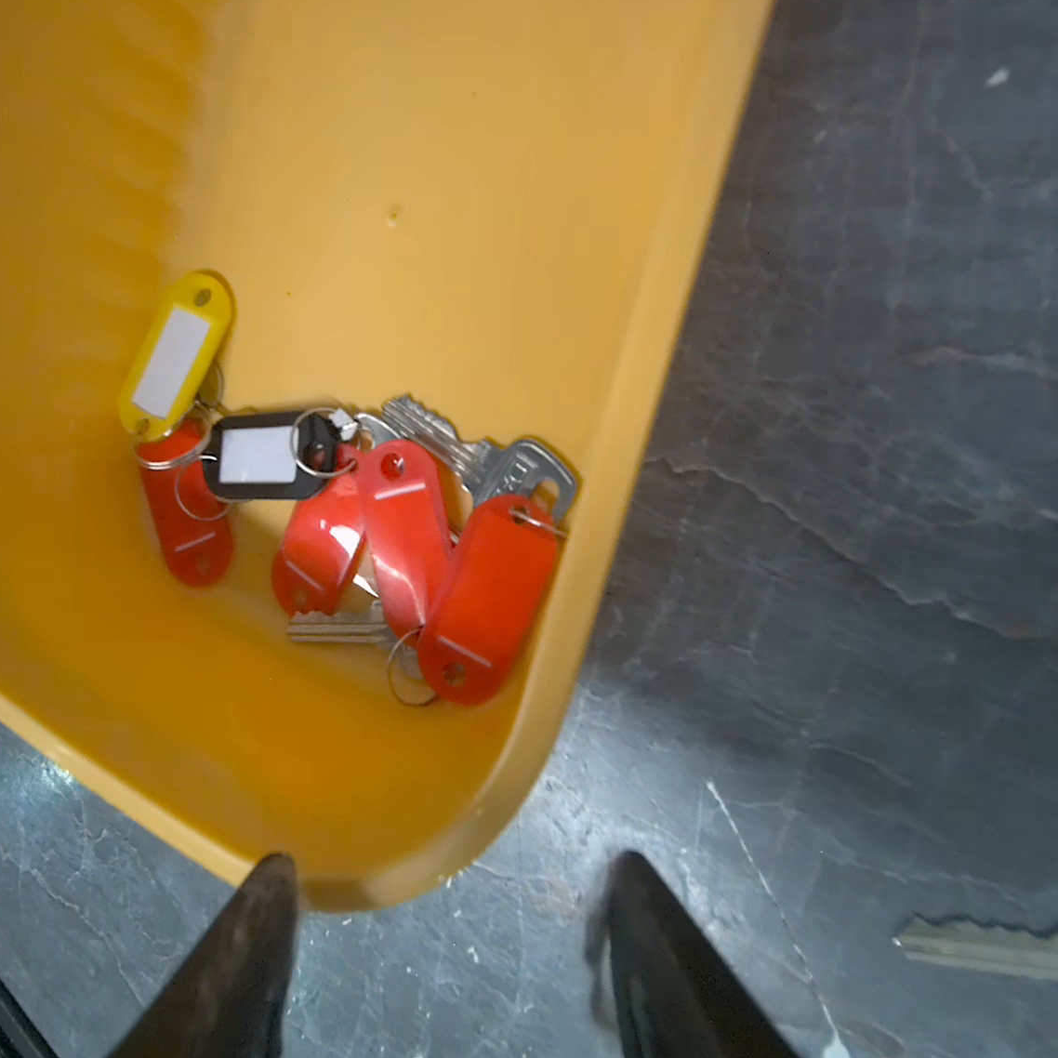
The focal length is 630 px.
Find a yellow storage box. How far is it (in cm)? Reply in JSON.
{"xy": [429, 150], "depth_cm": 15.4}
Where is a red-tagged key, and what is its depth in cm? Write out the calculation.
Location: (504, 556)
Opposite edges: (448, 699), (528, 499)
Size in pixels = √((528 − 448)² + (699 − 499)²) = 215 px
Real size ≈ 4.9 cm
Distance = focal length × real size ÷ size in pixels = 630 × 4.9 ÷ 215 = 14.4 cm
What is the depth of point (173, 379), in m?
0.178
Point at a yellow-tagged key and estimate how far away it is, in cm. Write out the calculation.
Location: (194, 320)
Opposite edges: (134, 439), (215, 275)
Size in pixels = √((215 − 134)² + (439 − 275)²) = 183 px
Real size ≈ 5.0 cm
Distance = focal length × real size ÷ size in pixels = 630 × 5.0 ÷ 183 = 17.2 cm
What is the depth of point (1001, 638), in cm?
11.6
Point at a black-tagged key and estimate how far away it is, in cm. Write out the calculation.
Location: (250, 467)
Opposite edges: (271, 413), (273, 498)
Size in pixels = √((273 − 271)² + (498 − 413)²) = 85 px
Real size ≈ 2.2 cm
Distance = focal length × real size ÷ size in pixels = 630 × 2.2 ÷ 85 = 16.3 cm
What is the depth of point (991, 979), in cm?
11.8
